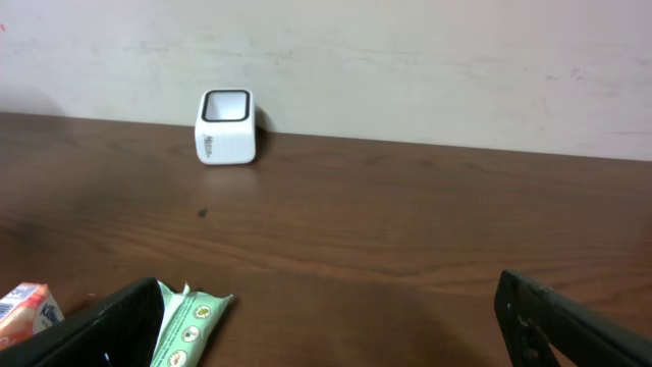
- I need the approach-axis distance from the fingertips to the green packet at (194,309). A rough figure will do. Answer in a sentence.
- The gripper's remaining advance to be level with the green packet at (194,309) is 5 inches.
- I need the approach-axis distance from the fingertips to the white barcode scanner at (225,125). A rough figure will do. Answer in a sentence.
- The gripper's remaining advance to be level with the white barcode scanner at (225,125) is 16 inches.
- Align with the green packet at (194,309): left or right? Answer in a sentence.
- In the photo, the green packet at (194,309) is found to the left of the gripper.
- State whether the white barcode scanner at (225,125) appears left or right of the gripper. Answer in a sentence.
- To line up with the white barcode scanner at (225,125), the gripper must shift left.
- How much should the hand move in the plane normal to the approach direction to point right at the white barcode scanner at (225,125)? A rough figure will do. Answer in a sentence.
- The in-plane displacement from the gripper axis to the white barcode scanner at (225,125) amounts to 6 inches left and 2 inches down.
